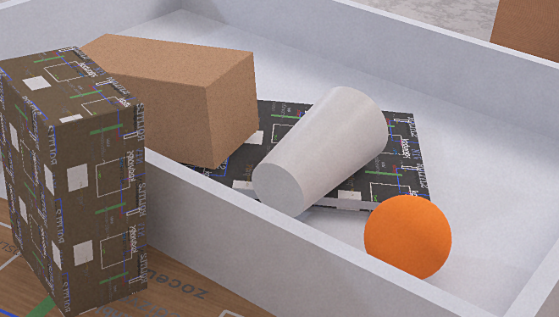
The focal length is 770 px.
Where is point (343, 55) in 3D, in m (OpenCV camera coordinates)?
(0.073, -0.118, 0.885)

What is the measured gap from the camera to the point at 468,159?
0.728 metres

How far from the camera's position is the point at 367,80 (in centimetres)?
85.9

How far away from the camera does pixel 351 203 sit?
633 millimetres

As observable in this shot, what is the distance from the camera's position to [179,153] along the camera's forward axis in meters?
0.647

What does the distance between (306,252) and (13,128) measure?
20.6 centimetres

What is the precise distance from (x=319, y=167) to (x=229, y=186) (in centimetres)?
8.5

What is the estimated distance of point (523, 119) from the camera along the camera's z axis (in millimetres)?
787

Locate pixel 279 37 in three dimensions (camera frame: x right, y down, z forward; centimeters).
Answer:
(-0.1, -14.6, 93.0)

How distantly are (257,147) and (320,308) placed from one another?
21.9cm

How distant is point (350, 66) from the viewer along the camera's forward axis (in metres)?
0.885

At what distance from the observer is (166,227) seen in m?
0.565

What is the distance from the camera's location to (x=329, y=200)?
63.2 cm

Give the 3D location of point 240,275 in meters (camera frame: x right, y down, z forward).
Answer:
(-0.027, 0.082, 0.536)

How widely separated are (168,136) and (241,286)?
0.540 ft

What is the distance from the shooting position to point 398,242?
53.4cm
